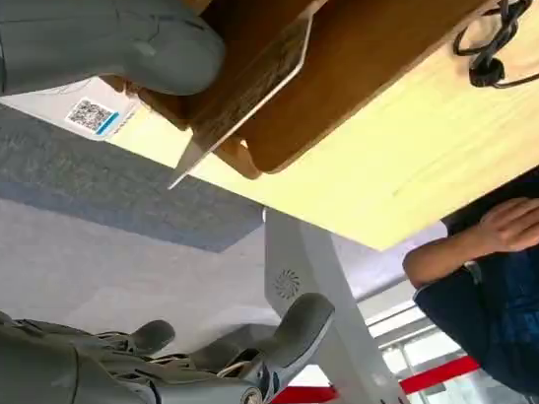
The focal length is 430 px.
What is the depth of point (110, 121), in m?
0.268
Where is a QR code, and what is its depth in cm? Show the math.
Pixel: (90, 114)
Opposite edges: (74, 108), (109, 125)
Apparent size = √((109 − 74)² + (125 − 108)²) = 39 px
Physical size ≈ 2.4 cm
Distance from the camera = focal length × physical size / apparent size = 430 × 2.4 / 39 = 26.5 cm
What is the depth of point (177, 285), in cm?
242.4
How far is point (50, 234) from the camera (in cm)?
173.2
